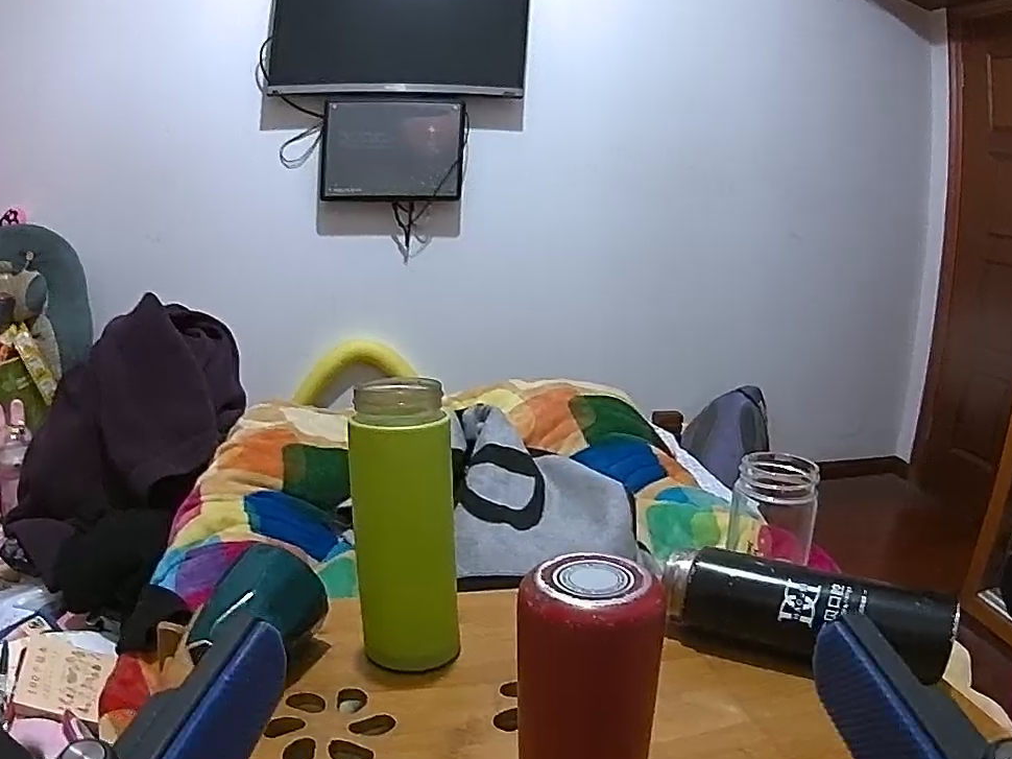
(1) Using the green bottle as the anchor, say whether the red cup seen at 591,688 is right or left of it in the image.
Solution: right
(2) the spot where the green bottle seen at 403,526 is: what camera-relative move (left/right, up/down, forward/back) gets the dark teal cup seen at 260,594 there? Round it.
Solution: 9 centimetres to the right, 5 centimetres up, 1 centimetre forward
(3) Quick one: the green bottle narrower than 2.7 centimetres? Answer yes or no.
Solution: no
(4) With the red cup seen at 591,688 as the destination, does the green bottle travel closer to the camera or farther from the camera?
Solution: closer
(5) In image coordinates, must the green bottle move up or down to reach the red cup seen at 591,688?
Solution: down
